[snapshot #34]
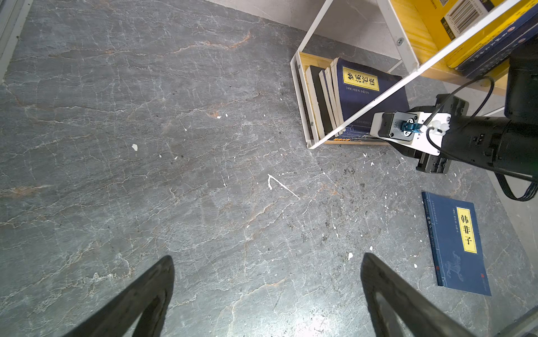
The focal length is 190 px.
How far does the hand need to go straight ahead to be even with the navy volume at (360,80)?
About 32 centimeters along the axis.

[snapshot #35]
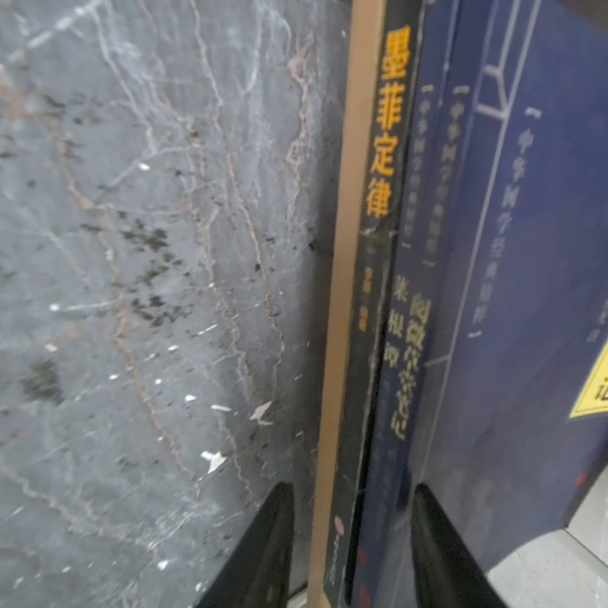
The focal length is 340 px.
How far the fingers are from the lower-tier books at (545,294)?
The gap is 8 centimeters.

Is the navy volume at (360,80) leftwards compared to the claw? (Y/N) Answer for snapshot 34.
N

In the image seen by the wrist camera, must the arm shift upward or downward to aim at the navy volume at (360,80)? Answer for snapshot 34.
It's up.

